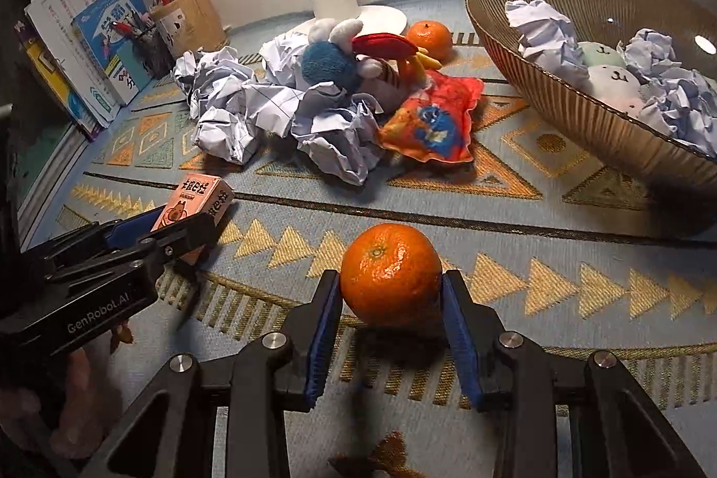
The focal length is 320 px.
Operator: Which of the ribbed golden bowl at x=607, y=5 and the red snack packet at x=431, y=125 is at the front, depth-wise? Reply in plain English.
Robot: Between the ribbed golden bowl at x=607, y=5 and the red snack packet at x=431, y=125, the one closer to the camera is the red snack packet.
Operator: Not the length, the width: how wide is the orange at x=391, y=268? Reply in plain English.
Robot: The orange at x=391, y=268 is approximately 0.037m in width.
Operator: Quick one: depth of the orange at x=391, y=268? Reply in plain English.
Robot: Looking through the camera, the orange at x=391, y=268 is about 0.108m away.
